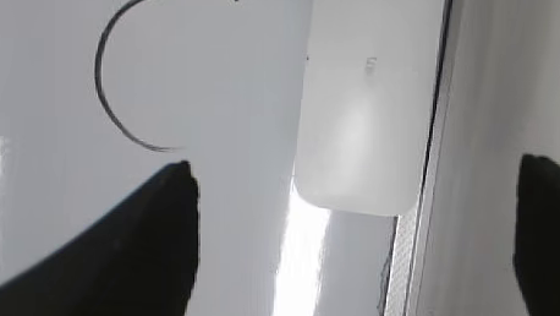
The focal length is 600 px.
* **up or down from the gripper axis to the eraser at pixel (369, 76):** Down.
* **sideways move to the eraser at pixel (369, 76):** Right 1 cm.
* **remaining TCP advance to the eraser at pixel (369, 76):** 15 cm.
